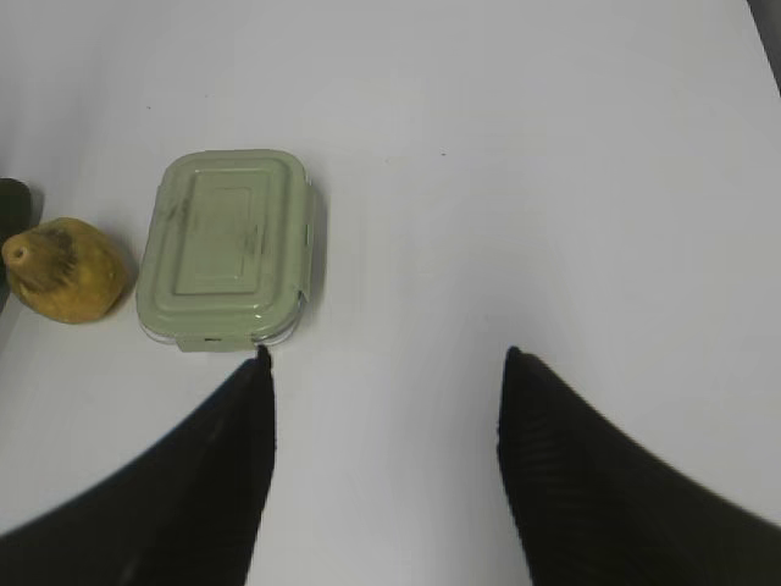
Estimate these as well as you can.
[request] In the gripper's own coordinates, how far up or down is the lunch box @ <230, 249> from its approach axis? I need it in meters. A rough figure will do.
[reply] 0.07 m down
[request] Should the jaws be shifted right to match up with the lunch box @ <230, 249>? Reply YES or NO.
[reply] NO
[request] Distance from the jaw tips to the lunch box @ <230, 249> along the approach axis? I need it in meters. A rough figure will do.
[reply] 0.26 m
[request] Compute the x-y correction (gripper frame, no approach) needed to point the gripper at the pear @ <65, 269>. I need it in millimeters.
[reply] 198 mm left, 82 mm down
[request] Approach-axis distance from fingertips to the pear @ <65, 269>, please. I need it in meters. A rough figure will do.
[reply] 0.25 m
